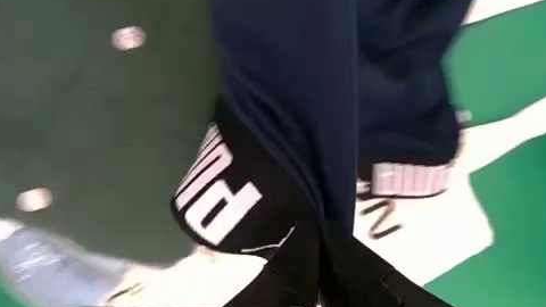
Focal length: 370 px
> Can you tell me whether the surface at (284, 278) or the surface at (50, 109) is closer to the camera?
the surface at (284, 278)
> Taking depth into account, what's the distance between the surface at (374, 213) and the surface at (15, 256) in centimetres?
27cm
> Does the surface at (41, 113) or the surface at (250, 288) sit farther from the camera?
the surface at (41, 113)
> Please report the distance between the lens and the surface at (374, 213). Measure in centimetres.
32cm
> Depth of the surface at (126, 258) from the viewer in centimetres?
21cm
